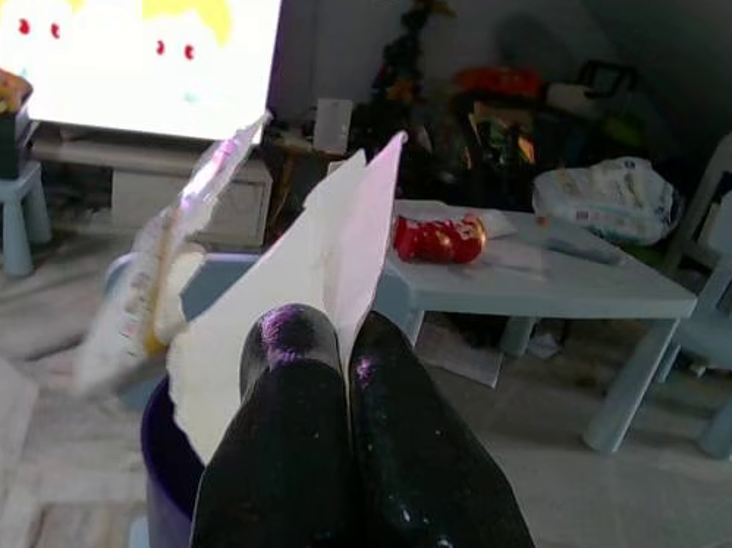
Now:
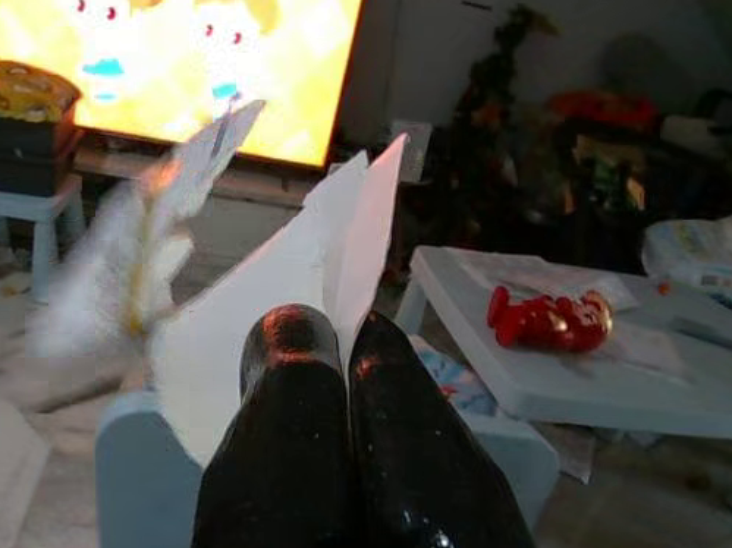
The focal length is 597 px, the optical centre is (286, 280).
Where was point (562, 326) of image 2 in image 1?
[446, 240]
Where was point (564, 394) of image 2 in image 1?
[448, 289]
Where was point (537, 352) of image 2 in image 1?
[430, 263]
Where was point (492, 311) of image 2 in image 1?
[395, 235]
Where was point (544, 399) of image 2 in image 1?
[434, 293]
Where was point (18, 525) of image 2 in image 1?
[20, 442]
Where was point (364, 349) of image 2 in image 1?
on the gripper
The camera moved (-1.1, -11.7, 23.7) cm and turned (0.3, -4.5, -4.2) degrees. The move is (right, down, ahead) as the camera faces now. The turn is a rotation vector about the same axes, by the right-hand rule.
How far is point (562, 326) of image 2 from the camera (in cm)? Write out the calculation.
Match in image 1: (446, 240)
Lens distortion: small
Without the rotation = (446, 240) rotated by (-0.3, 4.5, 4.2) degrees = (500, 256)
Disparity in y = 256 - 326 = -70 px
Pixels from centre = 256 - 280 = -24 px
Depth = (focal length * move down - pixels from centre * move ahead) / disparity = (597 * (-11.7) - (-24) * 23.7) / (-70) = (-6984.9 - (-568.8)) / (-70) = -6416.1 / (-70) = 91.7 cm
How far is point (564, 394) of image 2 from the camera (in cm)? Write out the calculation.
Match in image 1: (448, 289)
Lens distortion: small
Without the rotation = (448, 289) rotated by (-0.3, 4.5, 4.2) degrees = (498, 306)
Disparity in y = 306 - 394 = -88 px
Pixels from centre = 306 - 280 = 26 px
Depth = (focal length * move down - pixels from centre * move ahead) / disparity = (597 * (-11.7) - 26 * 23.7) / (-88) = (-6984.9 - 616.2) / (-88) = -7601.1 / (-88) = 86.4 cm
